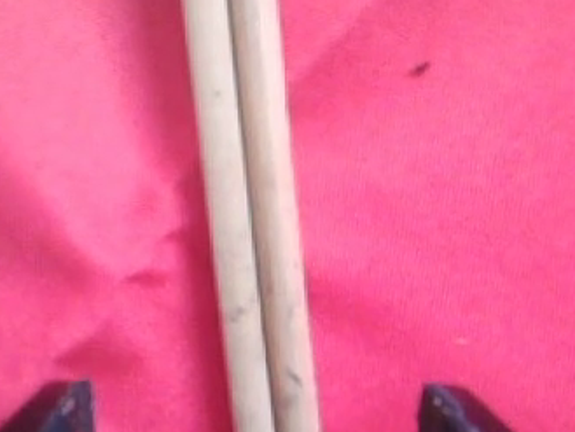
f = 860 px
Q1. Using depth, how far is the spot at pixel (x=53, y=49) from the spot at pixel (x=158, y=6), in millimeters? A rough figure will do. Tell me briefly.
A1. ~17 mm

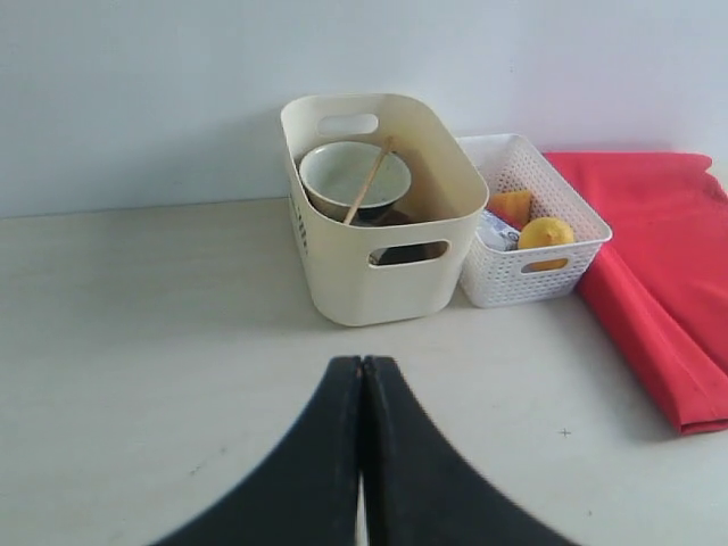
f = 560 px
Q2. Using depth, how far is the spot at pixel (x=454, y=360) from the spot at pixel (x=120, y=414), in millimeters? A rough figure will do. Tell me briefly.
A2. ~308 mm

